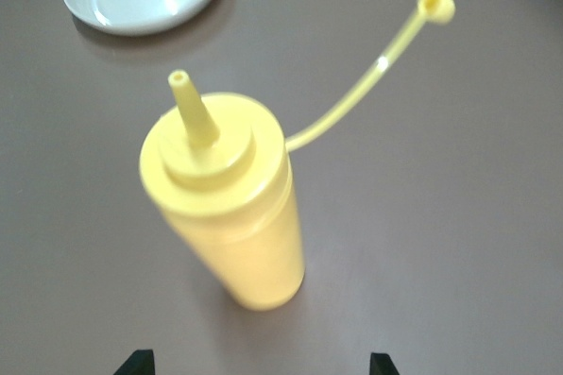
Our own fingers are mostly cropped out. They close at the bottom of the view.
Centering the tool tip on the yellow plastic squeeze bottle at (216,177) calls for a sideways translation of 1.6 cm left.
